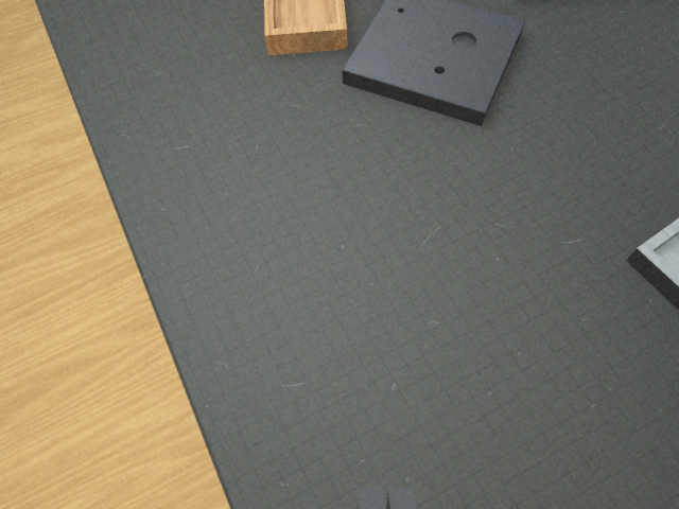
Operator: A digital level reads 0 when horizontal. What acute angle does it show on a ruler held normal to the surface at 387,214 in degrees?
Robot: 90
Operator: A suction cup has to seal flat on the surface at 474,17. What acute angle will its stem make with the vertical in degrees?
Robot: 0
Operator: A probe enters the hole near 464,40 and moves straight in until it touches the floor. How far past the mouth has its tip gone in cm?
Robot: 0.3
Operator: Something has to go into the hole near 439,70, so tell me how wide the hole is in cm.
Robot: 0.6
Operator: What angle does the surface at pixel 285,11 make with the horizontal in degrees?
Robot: 0
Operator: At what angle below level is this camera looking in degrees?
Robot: 62
